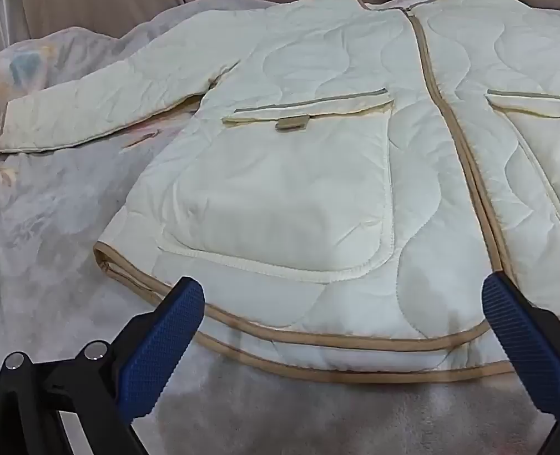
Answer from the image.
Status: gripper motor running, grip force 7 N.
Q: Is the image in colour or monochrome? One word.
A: Colour
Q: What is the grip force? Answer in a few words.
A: 7 N
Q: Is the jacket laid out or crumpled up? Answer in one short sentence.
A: The jacket is laid out flat.
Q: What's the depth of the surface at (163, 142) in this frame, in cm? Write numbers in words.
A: thirty-six centimetres
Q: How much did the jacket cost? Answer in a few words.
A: Can't tell from the photo.
